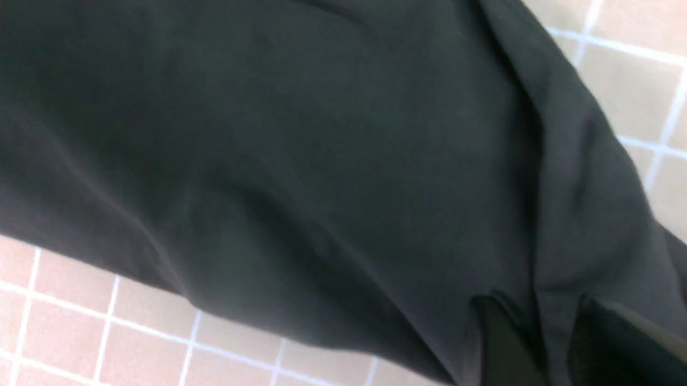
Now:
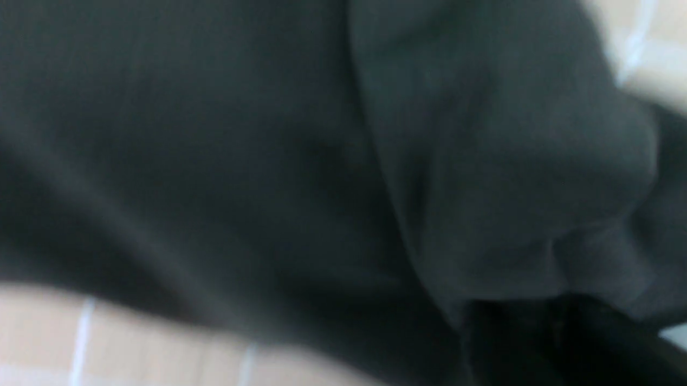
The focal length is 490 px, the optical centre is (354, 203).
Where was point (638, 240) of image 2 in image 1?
out of view
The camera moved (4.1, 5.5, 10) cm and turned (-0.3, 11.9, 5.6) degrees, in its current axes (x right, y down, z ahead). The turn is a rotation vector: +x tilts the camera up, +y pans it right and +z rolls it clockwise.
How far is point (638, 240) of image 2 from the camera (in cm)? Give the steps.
Same point in image 1: out of view, so can't triangulate
Depth ≈ 13.9 cm
